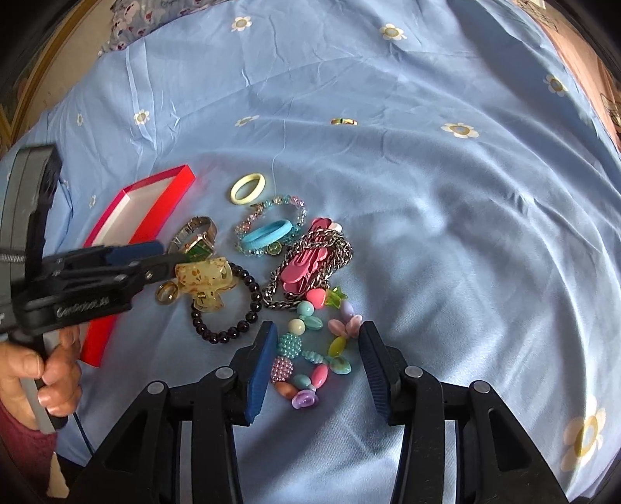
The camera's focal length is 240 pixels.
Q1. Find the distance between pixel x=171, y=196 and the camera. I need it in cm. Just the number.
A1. 25.9

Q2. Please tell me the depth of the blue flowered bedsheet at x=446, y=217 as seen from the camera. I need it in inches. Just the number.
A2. 5.9

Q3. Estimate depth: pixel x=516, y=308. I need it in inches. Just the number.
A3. 3.8

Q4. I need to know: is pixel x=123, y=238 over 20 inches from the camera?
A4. no

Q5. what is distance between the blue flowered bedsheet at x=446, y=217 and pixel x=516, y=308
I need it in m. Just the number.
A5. 0.081

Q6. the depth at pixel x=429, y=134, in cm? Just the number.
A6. 18.6

